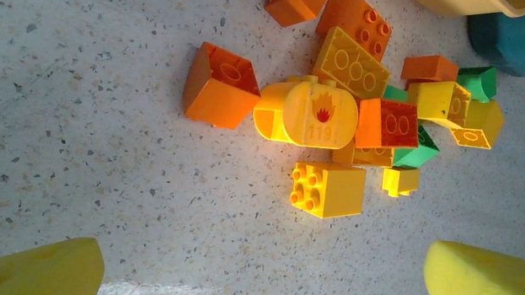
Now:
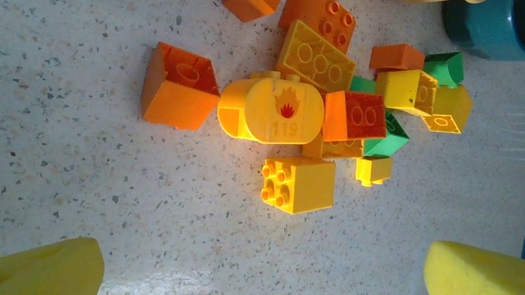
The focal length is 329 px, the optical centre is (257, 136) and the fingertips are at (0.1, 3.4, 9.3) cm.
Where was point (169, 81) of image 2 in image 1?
[214, 79]
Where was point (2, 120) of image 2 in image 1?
[56, 108]
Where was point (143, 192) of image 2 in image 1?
[179, 187]
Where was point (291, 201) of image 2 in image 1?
[322, 206]
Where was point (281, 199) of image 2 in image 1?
[311, 202]
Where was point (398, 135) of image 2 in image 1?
[428, 146]
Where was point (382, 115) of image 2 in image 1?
[415, 125]
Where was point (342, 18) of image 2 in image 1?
[379, 26]
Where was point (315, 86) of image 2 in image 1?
[350, 92]
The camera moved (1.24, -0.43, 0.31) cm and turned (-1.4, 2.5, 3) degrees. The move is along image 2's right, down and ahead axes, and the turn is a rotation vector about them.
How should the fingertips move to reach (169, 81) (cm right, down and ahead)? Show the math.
In image 1: (214, 79)
Lens distortion: small
Corrected for the turn = (214, 79) rotated by (1.4, -2.5, -3) degrees = (196, 73)
Disparity in x = 196 − 169 = 27 px
Pixels from centre = 196 − 257 = -61 px
Depth = (focal length × move right − pixels from centre × move ahead) / disparity = (329 × 1.24 − (-61) × 0.31) / 27 = (407.96 − (-18.91)) / 27 = 426.87 / 27 = 15.8 cm
Right of the camera = (x − centre x) × depth / focal length = (169 − 257) × 15.8 / 329 = -4.2 cm
Down from the camera = (y − centre y) × depth / focal length = (81 − 136) × 15.8 / 329 = -2.6 cm
Offset = (right, down, depth) − fingertips = (-4.2, -2.6, 15.8) − (0.1, 3.4, 9.3) = (-4.3, -6.0, 6.5) cm
Is that point where the fingertips would close? no
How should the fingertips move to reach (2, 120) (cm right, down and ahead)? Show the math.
In image 1: (56, 108)
Lens distortion: small
Corrected for the turn = (56, 108) rotated by (1.4, -2.5, -3) degrees = (34, 110)
Disparity in x = 34 − 2 = 32 px
Pixels from centre = 34 − 257 = -223 px
Depth = (focal length × move right − pixels from centre × move ahead) / disparity = (329 × 1.24 − (-223) × 0.31) / 32 = (407.96 − (-69.13)) / 32 = 477.09 / 32 = 14.9 cm
Right of the camera ≈ -11.7 cm
Down from the camera ≈ -0.7 cm
Offset = (right, down, depth) − fingertips = (-11.7, -0.7, 14.9) − (0.1, 3.4, 9.3) = (-11.8, -4.1, 5.6) cm
Is that point where the fingertips would close? no
